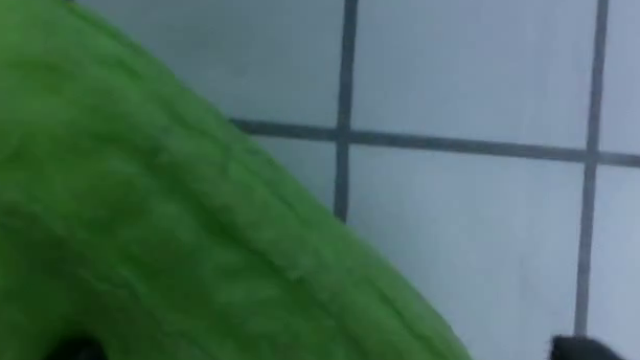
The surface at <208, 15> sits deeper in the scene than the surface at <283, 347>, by 0.087 m.
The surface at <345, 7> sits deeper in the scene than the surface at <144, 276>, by 0.101 m.
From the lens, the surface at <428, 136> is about 0.220 m away.
